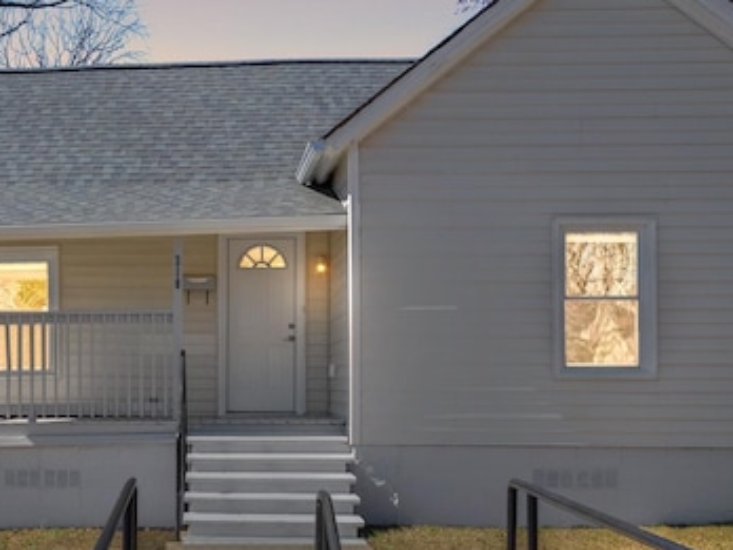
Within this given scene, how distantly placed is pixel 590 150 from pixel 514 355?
7.00 ft

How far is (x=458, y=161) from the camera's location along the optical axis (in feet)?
39.1

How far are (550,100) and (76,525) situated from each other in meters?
6.28

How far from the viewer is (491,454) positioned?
11.9 metres

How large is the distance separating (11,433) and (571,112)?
252 inches

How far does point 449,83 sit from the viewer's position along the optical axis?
11.9m

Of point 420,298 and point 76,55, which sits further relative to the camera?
point 76,55

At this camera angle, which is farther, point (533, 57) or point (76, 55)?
point (76, 55)

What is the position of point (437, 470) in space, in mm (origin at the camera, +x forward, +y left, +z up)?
(11870, -684, -1910)

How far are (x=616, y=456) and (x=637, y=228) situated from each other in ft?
7.31

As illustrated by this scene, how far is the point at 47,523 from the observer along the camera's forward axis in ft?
39.0

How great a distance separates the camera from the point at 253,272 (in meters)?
14.0

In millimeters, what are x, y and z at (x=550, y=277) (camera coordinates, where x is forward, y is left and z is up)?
(11880, -1788, -20)

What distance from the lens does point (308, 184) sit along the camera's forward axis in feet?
45.5

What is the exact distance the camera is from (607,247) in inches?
478

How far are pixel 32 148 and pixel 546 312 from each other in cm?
693

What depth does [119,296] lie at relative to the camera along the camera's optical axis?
13.9m

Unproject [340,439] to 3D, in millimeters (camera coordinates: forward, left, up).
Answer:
(11937, 262, -1618)

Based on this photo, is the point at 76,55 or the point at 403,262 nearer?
the point at 403,262

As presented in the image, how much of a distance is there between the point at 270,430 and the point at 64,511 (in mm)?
2242

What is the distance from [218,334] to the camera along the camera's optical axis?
45.9 ft
